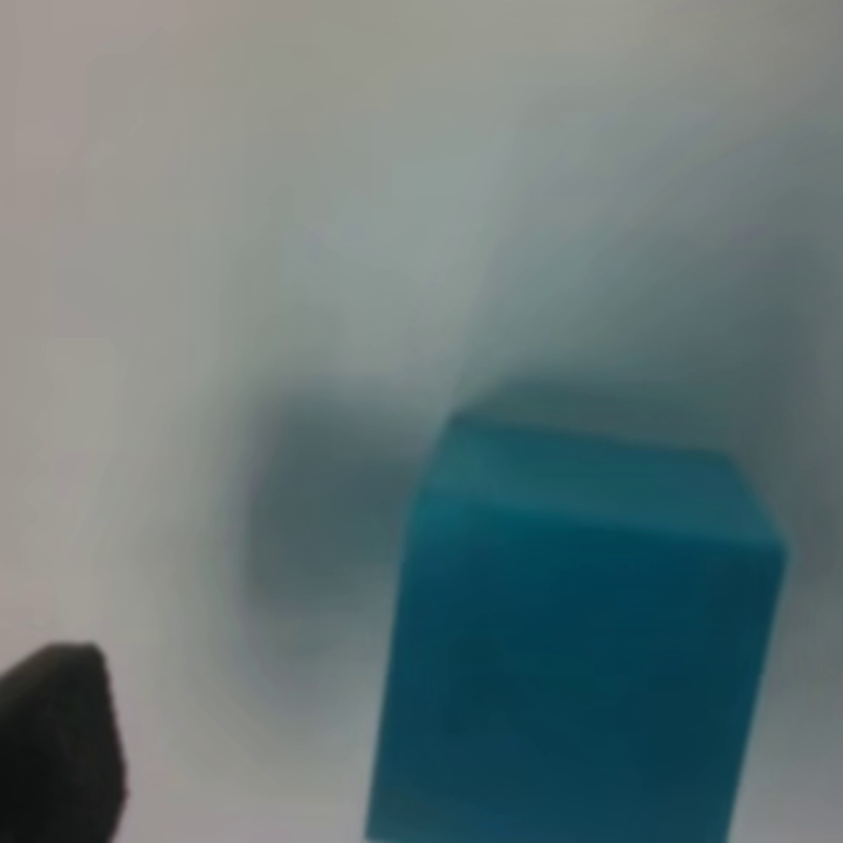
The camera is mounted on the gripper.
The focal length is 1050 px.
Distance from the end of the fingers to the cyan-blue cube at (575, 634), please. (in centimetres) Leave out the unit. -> 1.2
